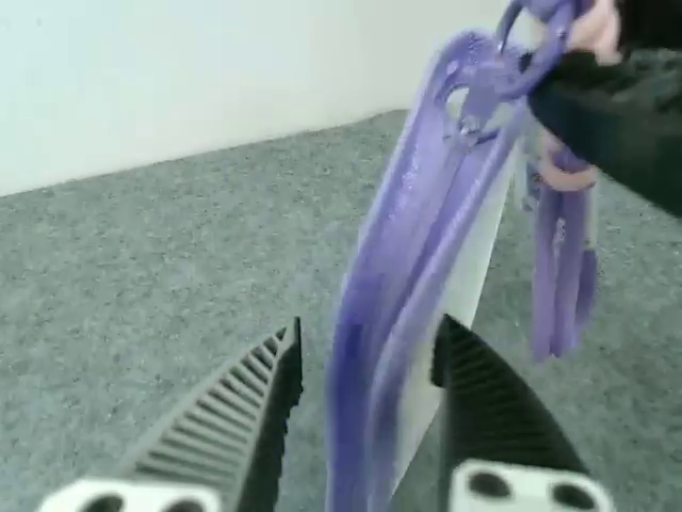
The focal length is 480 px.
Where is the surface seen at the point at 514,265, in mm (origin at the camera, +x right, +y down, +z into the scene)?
(136, 7, 374)

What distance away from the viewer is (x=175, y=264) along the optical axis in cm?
35.9

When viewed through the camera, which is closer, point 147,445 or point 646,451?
point 147,445

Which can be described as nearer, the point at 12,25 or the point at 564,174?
the point at 564,174

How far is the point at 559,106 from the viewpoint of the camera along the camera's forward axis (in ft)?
0.286

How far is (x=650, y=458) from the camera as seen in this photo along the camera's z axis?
28.1 centimetres

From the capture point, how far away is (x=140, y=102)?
39.7cm

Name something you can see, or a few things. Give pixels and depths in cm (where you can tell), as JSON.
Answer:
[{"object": "pouch", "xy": [426, 245], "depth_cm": 12.8}, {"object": "pull cord", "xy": [559, 268]}]

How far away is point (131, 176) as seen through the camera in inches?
16.58

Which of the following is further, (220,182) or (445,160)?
(220,182)

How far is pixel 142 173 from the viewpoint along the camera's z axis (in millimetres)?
424

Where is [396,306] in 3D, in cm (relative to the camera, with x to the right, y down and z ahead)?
(1.6, 1.3, 12.8)

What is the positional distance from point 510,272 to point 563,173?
258 millimetres

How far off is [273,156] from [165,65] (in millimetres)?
116

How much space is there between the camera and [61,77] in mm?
358

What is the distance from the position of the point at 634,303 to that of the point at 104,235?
15.87 inches

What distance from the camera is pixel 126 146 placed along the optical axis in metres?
0.416

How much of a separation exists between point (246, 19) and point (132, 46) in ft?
0.298
